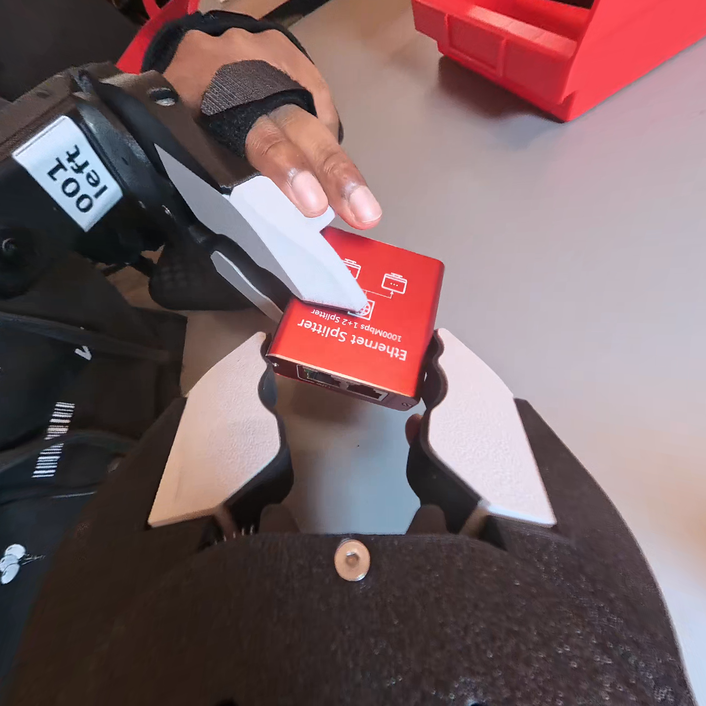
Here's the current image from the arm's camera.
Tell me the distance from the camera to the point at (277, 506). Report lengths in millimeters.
61 millimeters.
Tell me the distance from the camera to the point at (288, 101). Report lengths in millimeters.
109 millimeters.
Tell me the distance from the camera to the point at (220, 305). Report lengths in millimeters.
274 millimeters.
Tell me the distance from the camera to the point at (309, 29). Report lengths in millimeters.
458 millimeters.
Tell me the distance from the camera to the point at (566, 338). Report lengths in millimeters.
171 millimeters.
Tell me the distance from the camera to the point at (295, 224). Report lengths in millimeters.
100 millimeters.
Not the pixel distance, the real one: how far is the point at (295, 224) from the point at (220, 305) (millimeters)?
202 millimeters.
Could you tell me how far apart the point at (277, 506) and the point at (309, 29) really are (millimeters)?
666 millimeters.
